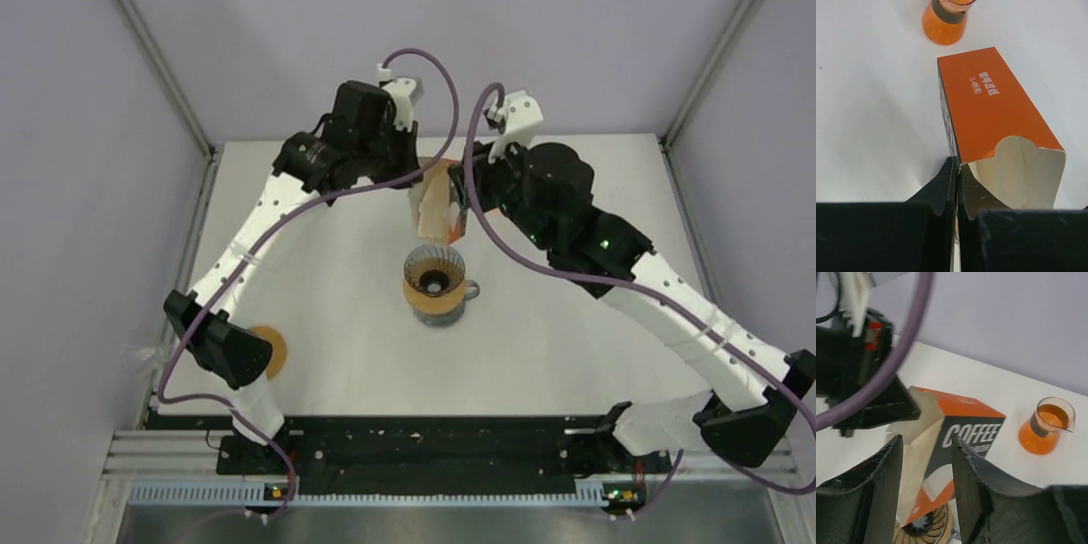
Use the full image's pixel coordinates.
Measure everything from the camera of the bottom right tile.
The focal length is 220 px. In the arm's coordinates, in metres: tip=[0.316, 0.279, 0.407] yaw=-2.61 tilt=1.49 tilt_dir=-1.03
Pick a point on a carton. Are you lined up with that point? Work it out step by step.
Carton: pixel (971, 435)
Spot straight below the gripper: (938, 493)
Error right in the image ≈ 0.041 m
Error up in the image ≈ 0.055 m
Image right, in the arm's axes = (cos(yaw), sin(yaw)) = (cos(-2.61), sin(-2.61)) = (-0.862, -0.507)
Image up, in the arm's axes = (-sin(yaw), cos(yaw)) = (0.507, -0.862)
Move = error right · image right + error up · image up = 0.041 · (-0.862, -0.507) + 0.055 · (0.507, -0.862) = (-0.007, -0.068) m
Target = tip + move = (0.316, 0.279) + (-0.007, -0.068) = (0.309, 0.211) m
Length of the move = √((-0.007)² + (-0.068)²) = 0.068 m
Lined up (within 0.02 m)? 0.068 ≥ 0.02, so no
